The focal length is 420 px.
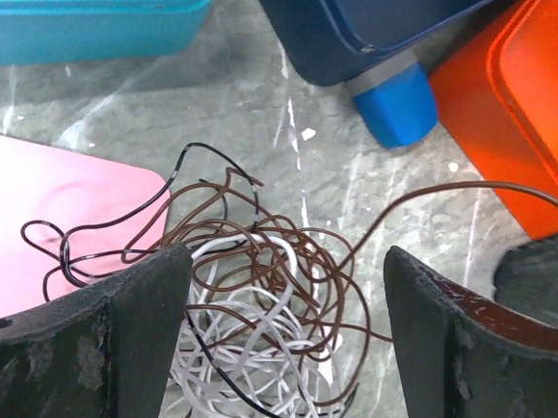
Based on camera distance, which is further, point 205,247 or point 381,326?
point 381,326

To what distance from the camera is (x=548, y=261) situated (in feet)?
0.338

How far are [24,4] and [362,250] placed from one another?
7.95 inches

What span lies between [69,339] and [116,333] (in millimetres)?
18

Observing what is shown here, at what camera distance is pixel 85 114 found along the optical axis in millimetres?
201

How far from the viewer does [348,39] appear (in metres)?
0.189

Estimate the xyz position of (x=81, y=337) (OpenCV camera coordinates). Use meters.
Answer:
(-0.036, 0.024, 0.078)

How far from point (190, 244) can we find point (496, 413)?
17.5cm

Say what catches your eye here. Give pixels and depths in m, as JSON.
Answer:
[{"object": "blue block", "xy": [393, 100], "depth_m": 0.238}]

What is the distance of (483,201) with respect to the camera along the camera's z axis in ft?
0.959

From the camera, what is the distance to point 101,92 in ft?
0.666

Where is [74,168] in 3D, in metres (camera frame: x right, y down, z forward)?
(-0.094, -0.019, 0.197)

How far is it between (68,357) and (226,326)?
6.11 inches

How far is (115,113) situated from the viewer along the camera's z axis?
0.673 feet

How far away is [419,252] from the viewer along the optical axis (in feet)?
0.893

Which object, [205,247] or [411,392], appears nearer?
[411,392]

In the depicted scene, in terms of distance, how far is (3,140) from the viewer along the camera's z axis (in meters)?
0.187

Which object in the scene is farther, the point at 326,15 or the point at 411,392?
the point at 326,15
